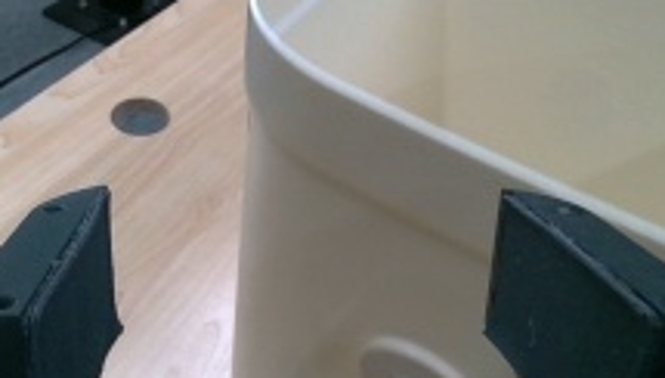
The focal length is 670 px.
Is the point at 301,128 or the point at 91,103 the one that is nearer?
the point at 301,128

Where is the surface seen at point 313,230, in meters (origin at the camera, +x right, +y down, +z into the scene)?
(-0.005, 0.010, 0.160)

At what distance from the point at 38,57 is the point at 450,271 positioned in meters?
1.682

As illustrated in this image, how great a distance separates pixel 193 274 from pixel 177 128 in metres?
0.149

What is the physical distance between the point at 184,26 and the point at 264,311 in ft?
1.688

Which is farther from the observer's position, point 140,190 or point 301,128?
point 140,190

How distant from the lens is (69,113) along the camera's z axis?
1.762ft

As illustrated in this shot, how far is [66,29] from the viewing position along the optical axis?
1691 mm

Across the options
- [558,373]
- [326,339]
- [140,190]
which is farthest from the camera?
[140,190]

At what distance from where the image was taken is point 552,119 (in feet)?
0.957

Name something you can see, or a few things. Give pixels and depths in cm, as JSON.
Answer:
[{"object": "bin", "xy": [583, 122], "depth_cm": 28.7}]

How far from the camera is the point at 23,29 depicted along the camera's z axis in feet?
5.464

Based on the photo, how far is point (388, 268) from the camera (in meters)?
0.150

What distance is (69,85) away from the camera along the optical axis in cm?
56.2

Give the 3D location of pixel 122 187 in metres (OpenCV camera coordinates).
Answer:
(-0.159, -0.001, 0.491)

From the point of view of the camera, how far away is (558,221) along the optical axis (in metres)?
0.091

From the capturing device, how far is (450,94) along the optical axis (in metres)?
0.300

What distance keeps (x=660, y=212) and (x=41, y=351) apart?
0.271 m
